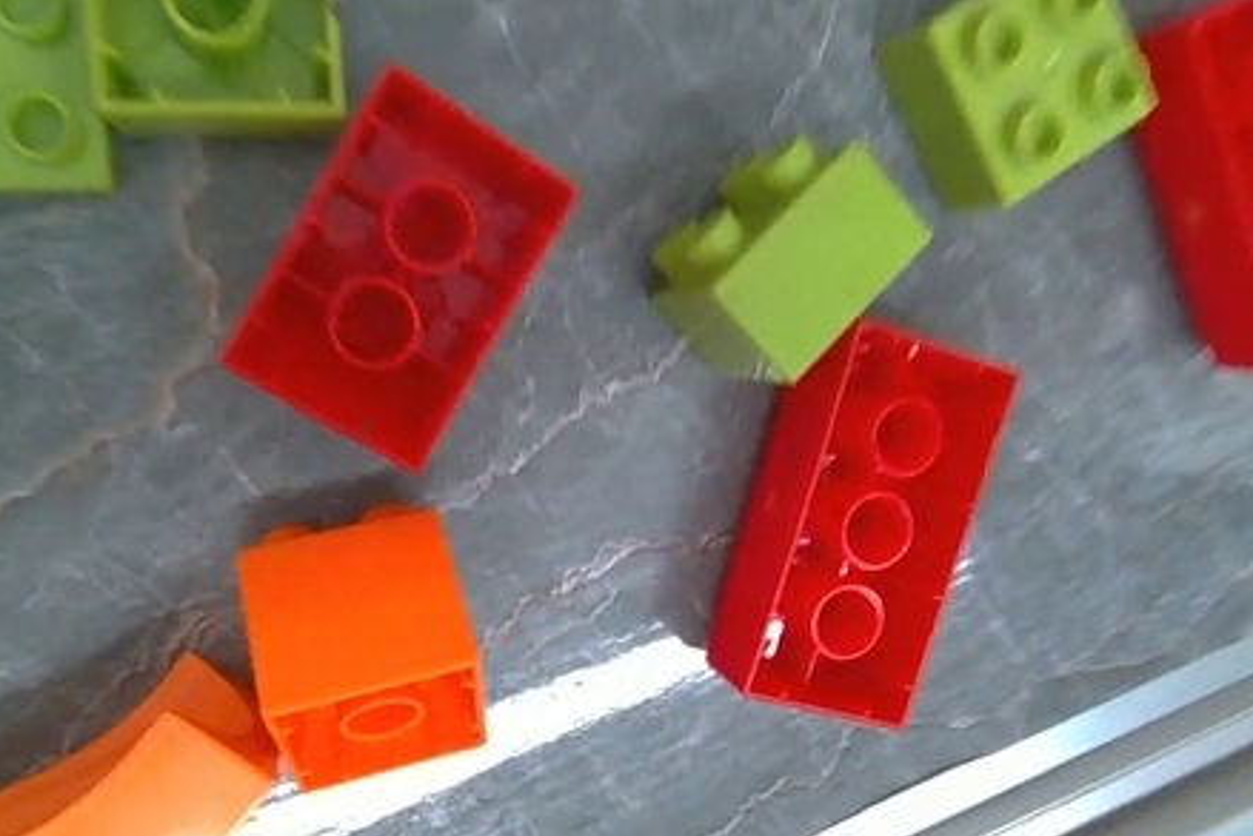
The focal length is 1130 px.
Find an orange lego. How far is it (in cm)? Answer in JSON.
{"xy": [358, 609], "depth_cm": 16.5}
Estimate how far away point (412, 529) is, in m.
0.174
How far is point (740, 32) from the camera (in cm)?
18.6
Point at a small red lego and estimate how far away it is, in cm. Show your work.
Pixel: (883, 437)
Edges: (796, 704), (917, 338)
Apparent size = sqrt((917 - 796)^2 + (704 - 338)^2) = 385 px
Real size: about 6.3 cm
Depth = focal length * real size / apparent size = 1130 * 6.3 / 385 = 18.5 cm
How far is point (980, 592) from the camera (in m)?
0.218
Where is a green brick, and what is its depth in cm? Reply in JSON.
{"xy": [1023, 81], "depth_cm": 17.9}
